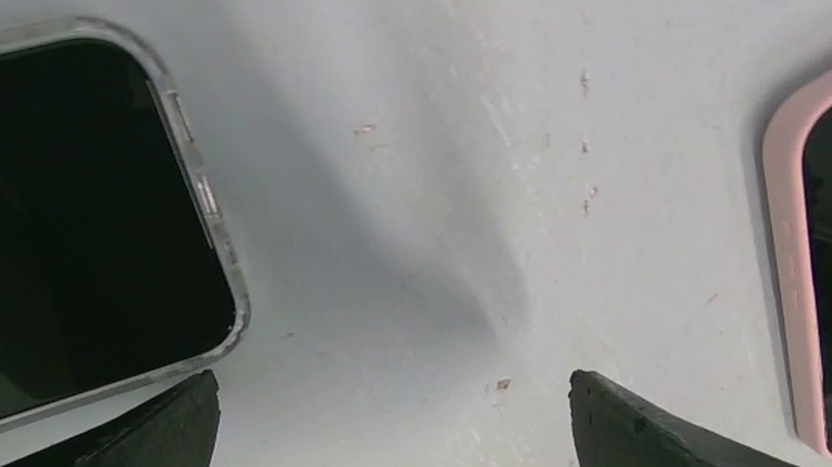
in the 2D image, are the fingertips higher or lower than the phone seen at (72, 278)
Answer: In the 2D image, the fingertips appear lower than the phone seen at (72, 278).
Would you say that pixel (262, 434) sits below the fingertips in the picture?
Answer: Yes.
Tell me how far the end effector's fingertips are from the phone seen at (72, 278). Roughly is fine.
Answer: 8 centimetres in a straight line.
